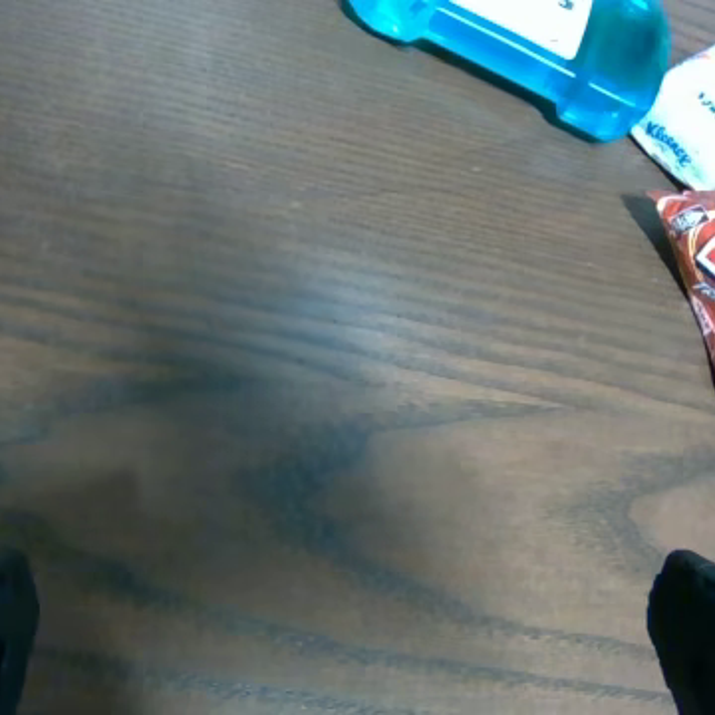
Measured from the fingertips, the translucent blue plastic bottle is 24.4 cm away.
